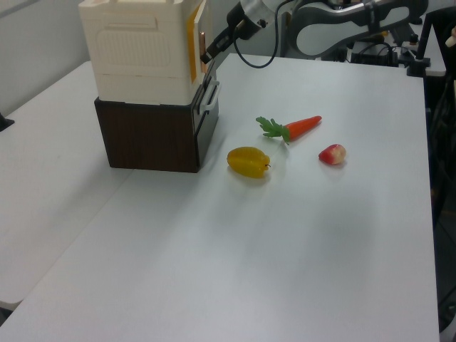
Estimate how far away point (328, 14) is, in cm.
82.9
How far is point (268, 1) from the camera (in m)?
0.892
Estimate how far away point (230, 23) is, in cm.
96.4
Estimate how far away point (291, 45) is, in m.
0.880
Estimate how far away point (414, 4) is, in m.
0.791
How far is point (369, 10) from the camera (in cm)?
80.4
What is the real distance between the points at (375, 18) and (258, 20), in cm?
24.3
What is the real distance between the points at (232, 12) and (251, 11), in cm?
5.9
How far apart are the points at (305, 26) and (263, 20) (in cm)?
12.7
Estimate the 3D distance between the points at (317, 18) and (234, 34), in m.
0.214
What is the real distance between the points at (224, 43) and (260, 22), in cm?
10.5
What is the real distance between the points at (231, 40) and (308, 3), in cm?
21.0
